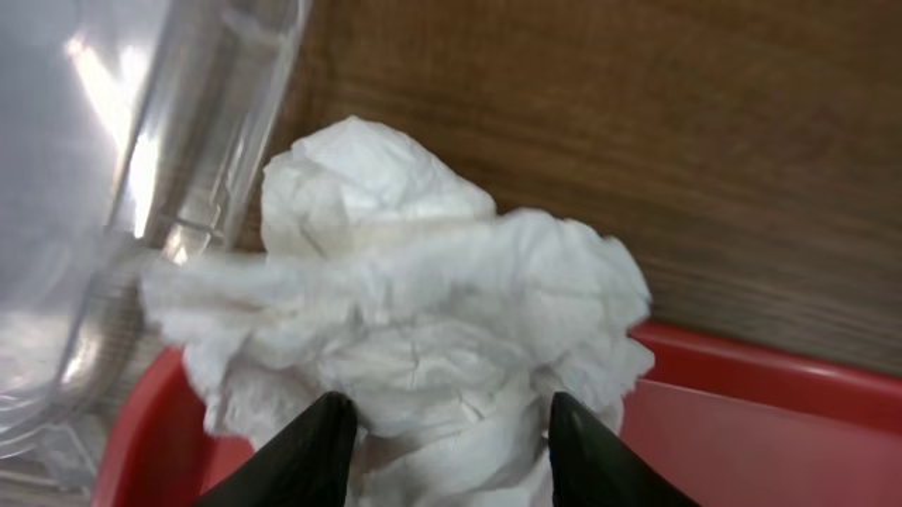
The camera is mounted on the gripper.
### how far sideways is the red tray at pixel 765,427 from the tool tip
I'd say 3.3 inches right.

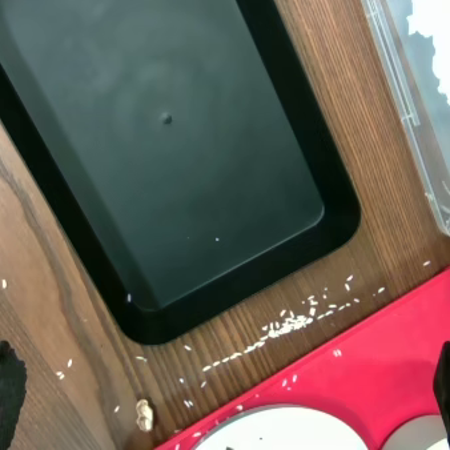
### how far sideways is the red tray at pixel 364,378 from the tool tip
I'd say 4.6 inches right.

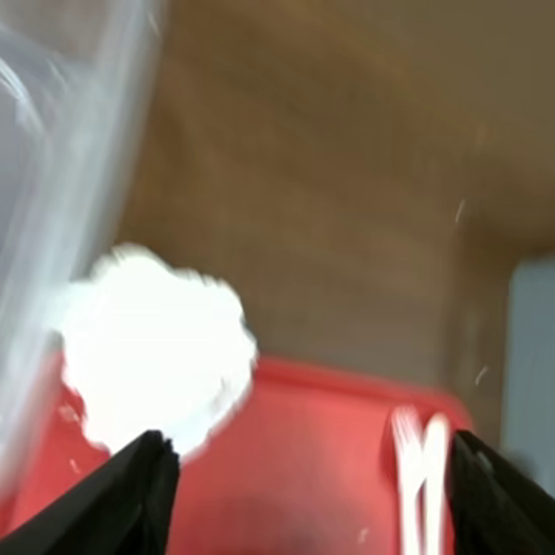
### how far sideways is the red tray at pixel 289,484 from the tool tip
I'd say 0.5 inches left.

